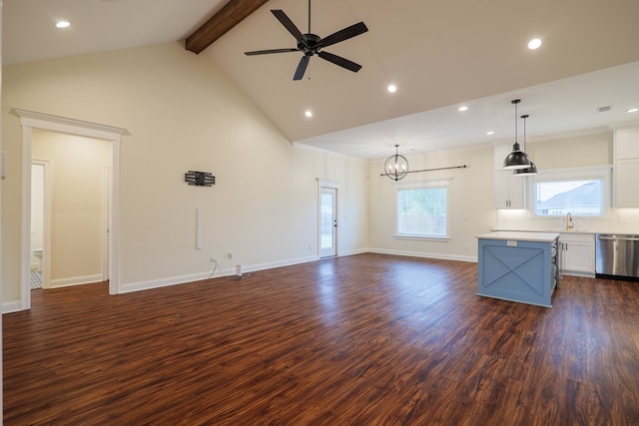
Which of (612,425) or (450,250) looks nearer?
(612,425)

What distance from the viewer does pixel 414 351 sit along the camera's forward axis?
10.0 feet

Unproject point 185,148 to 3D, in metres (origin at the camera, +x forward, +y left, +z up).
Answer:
(5.85, 2.47, 1.20)

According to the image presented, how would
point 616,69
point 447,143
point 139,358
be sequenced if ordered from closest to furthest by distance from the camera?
point 139,358 < point 616,69 < point 447,143

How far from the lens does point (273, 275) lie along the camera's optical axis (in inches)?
254

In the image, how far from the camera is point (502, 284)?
4.78 meters

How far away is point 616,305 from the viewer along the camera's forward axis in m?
4.43

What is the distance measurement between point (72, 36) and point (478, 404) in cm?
595

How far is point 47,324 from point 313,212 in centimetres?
569

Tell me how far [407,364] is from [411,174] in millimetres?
7211

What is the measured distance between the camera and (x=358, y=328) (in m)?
3.61

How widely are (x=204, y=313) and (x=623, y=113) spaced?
7.63 m

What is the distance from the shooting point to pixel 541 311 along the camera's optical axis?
13.8ft

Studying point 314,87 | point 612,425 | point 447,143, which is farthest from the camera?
point 447,143

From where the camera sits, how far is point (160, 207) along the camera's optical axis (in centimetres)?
553

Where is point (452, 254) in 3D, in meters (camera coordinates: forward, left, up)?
(8.48, -3.56, -1.12)

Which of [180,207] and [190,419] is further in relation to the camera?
[180,207]

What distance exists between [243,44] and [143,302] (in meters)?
4.63

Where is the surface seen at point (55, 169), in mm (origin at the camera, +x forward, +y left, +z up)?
(5539, 4605, 766)

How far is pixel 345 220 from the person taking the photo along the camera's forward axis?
942 cm

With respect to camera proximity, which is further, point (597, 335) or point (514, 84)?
point (514, 84)

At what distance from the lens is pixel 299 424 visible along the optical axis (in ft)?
6.86

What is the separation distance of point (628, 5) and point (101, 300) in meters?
7.54
